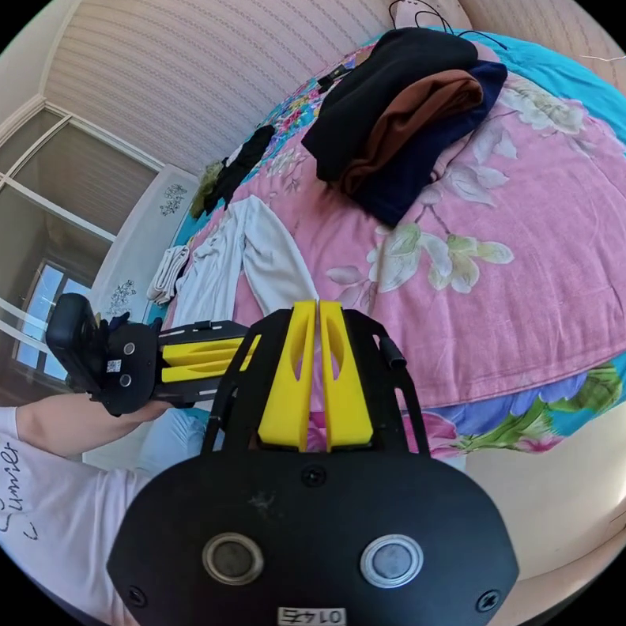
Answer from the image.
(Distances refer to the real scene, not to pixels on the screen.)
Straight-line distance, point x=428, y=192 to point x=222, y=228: 815 mm.
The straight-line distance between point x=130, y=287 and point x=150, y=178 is 1360 mm.
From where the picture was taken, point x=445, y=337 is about 214 mm away.
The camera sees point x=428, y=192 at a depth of 264 mm.
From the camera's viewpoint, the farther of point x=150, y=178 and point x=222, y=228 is point x=150, y=178.
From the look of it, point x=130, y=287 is 1451 mm from the camera.
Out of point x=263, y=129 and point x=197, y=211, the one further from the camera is point x=197, y=211.
